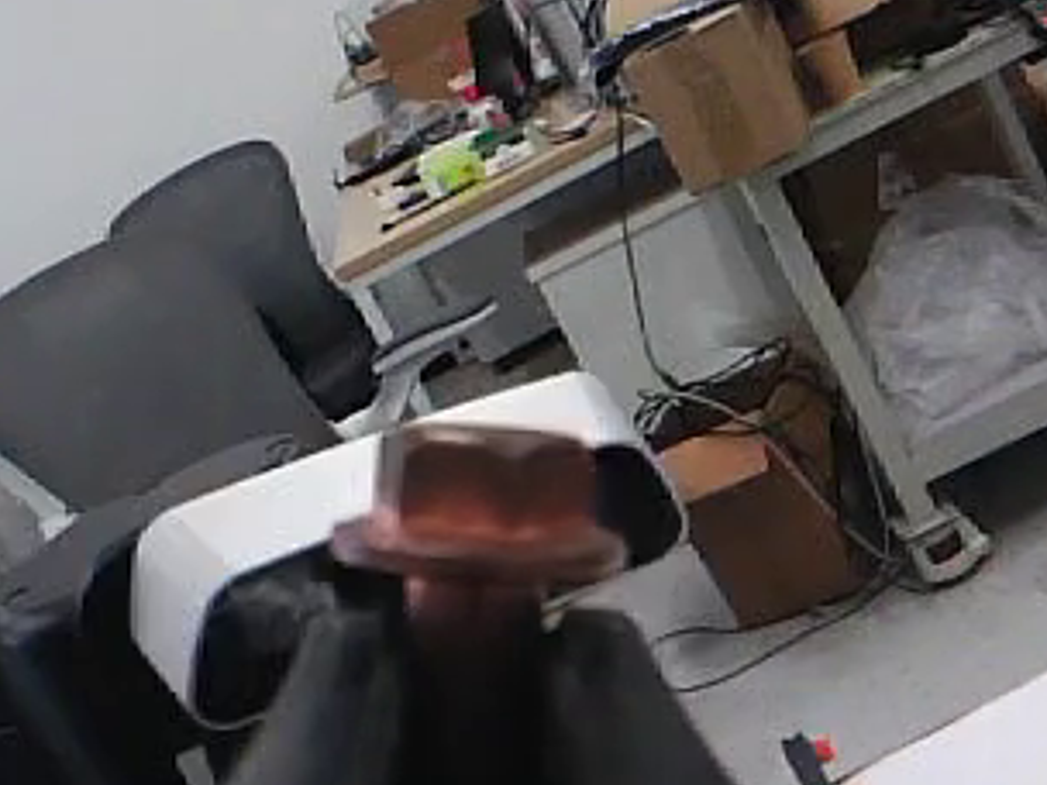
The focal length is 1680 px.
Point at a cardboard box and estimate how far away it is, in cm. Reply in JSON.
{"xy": [728, 105], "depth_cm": 219.9}
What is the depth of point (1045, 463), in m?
2.525
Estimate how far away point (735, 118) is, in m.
2.203
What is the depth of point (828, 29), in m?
2.298
